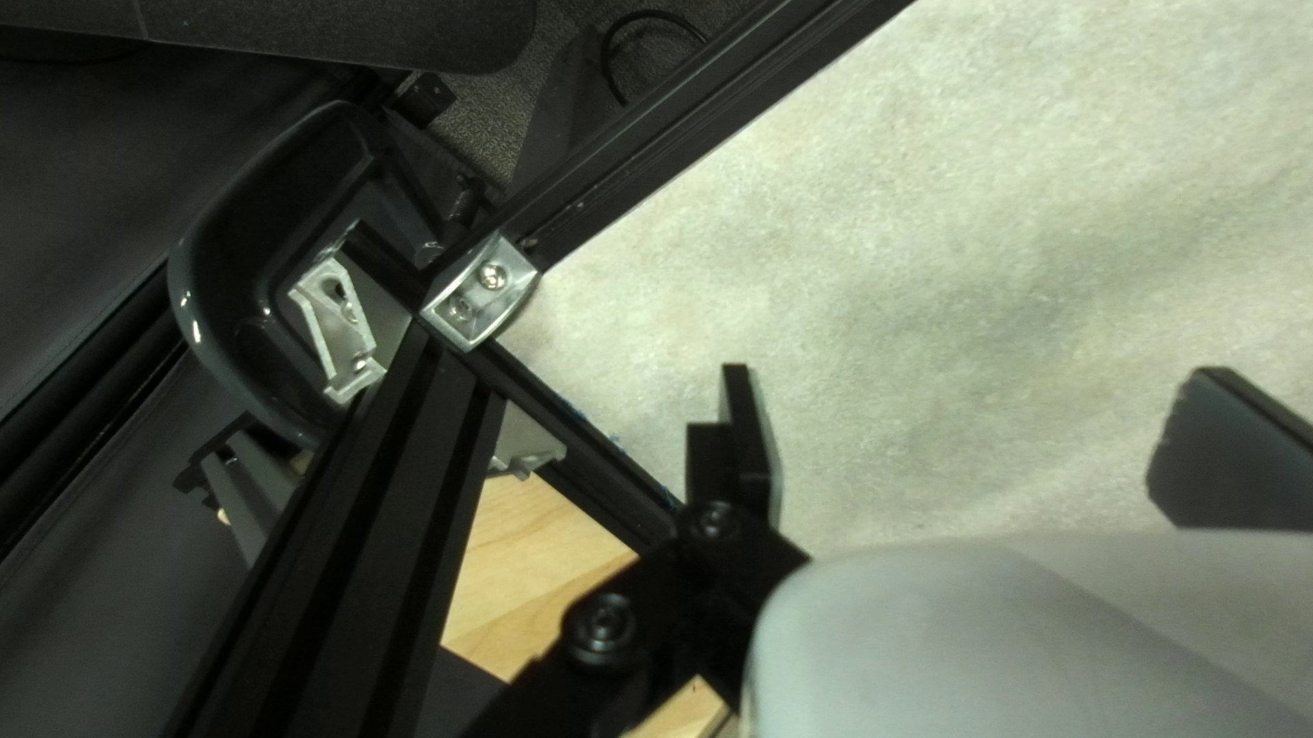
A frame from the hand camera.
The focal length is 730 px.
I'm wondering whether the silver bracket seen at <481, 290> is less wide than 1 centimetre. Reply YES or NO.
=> NO
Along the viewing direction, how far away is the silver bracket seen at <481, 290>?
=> About 22.6 centimetres from the camera.
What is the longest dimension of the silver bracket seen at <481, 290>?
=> I'd put the silver bracket seen at <481, 290> at 3.4 centimetres.
